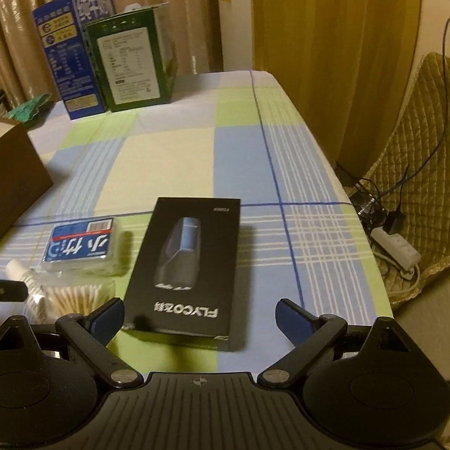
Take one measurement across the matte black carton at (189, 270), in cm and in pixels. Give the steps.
Physical span ≈ 8.0 cm
Edges: (134, 265), (234, 274)
Span in pixels = √((234 − 134)² + (274 − 265)²) = 100 px
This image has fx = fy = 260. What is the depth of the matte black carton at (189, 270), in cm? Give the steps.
Distance = focal length × physical span ÷ span in pixels = 260 × 8.0 ÷ 100 = 20.8 cm
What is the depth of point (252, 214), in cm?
28.6
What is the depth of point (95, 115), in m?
0.500
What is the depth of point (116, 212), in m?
0.314
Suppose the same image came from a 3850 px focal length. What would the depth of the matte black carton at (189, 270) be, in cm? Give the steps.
Distance = focal length × physical span ÷ span in pixels = 3850 × 8.0 ÷ 100 = 308.0 cm
